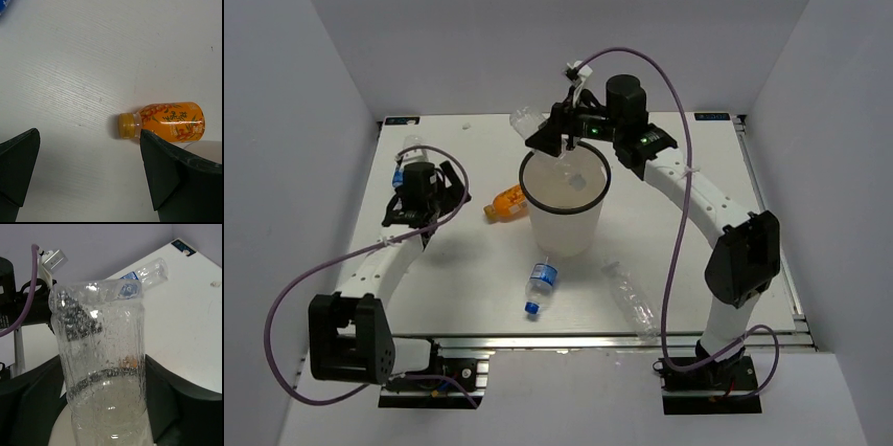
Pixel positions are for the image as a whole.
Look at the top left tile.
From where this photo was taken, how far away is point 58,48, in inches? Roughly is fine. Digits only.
11
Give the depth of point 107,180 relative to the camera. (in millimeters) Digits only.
288
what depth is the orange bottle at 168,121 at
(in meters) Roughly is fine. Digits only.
0.26
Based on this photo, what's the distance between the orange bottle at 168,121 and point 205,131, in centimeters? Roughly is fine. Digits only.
15
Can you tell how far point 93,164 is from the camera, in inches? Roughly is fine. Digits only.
11
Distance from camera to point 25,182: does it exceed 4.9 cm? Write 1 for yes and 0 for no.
1
